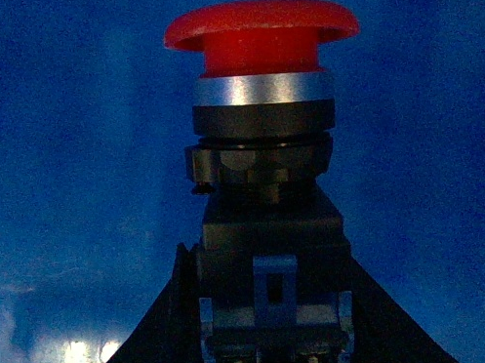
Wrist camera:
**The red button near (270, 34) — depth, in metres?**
0.07 metres.

